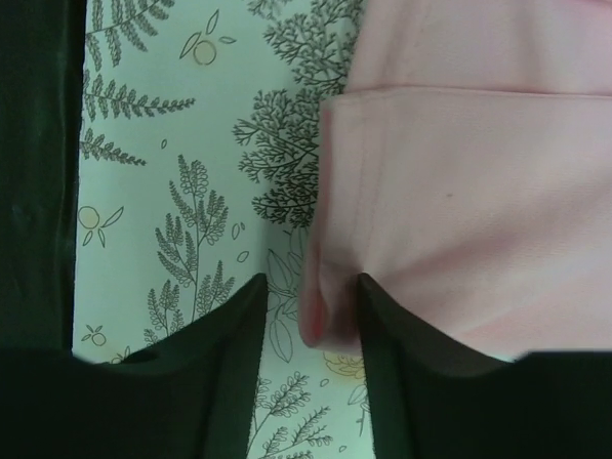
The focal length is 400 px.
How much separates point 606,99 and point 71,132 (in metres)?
0.178

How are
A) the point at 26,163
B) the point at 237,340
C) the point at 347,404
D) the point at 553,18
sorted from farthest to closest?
the point at 347,404, the point at 26,163, the point at 553,18, the point at 237,340

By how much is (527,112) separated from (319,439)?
0.157 m

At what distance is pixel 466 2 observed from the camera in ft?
0.397

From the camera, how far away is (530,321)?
0.491ft

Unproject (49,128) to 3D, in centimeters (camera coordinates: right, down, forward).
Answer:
(-8.8, -3.5, 13.9)

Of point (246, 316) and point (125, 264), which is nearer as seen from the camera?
point (246, 316)

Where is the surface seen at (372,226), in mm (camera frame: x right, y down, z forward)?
(23, -1, 140)

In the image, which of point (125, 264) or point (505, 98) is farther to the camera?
point (125, 264)

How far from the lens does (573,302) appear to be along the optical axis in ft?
0.482

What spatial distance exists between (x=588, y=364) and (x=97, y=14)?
15.3cm

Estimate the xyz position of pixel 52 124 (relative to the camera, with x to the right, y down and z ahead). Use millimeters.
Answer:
(-87, -36, 138)

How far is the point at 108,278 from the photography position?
0.156 m

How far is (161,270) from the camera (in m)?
0.155

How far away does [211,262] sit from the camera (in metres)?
0.154

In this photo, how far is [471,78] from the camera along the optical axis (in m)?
0.127

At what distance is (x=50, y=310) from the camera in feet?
0.528

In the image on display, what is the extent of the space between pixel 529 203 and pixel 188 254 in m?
0.124

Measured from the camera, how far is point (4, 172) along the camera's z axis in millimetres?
144

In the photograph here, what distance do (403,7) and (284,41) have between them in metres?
0.038

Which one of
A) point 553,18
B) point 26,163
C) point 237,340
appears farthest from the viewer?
point 26,163

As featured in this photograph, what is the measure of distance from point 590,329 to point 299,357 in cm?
11.4

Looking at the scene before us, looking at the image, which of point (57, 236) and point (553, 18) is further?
point (57, 236)
